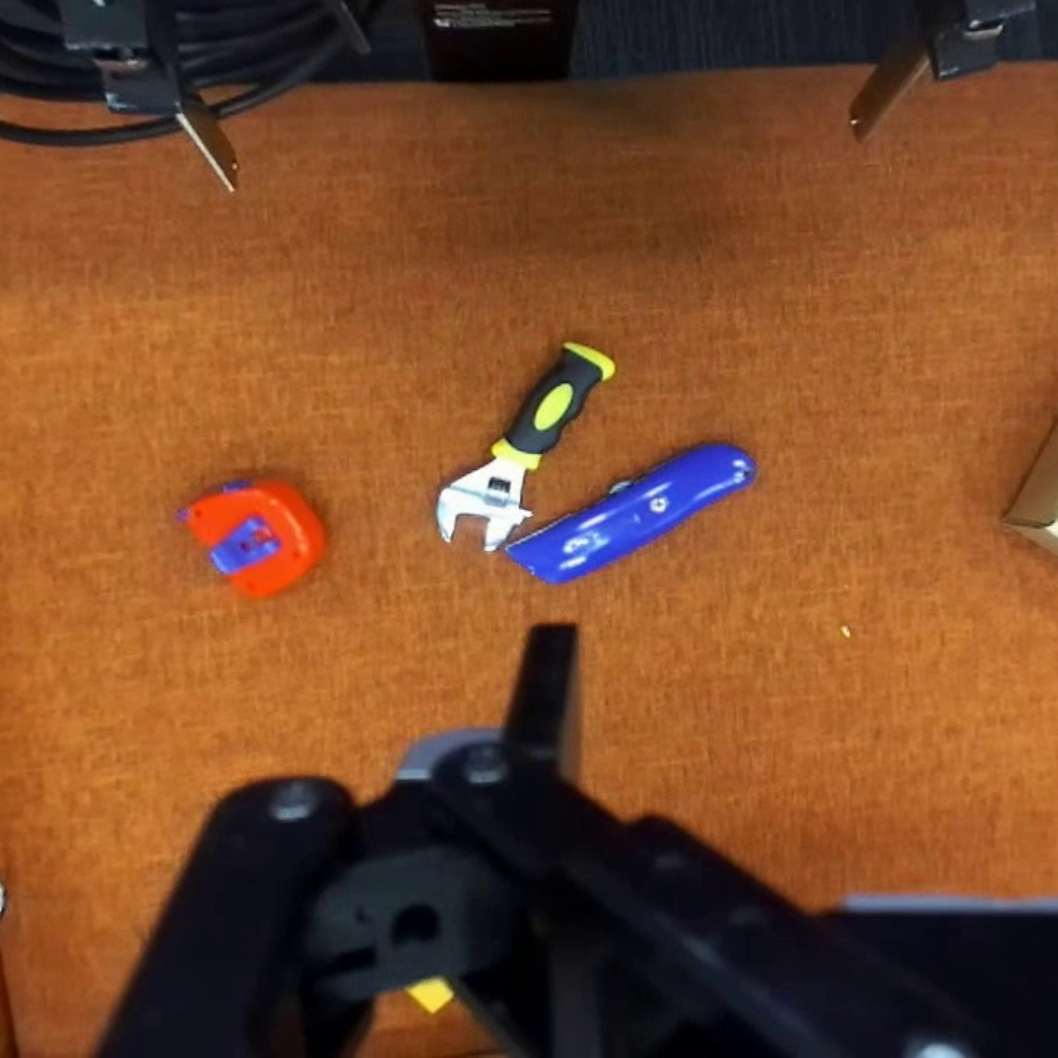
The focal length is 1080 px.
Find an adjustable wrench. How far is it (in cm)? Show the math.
Location: (485, 494)
Edges: (474, 515), (607, 358)
Size in pixels = √((607 − 474)² + (515 − 358)²) = 206 px
Physical size ≈ 10.8 cm
Depth = focal length × physical size / size in pixels = 1080 × 10.8 / 206 = 56.6 cm
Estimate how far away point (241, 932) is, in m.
0.089
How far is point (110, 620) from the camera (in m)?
0.554
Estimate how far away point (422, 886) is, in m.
0.112
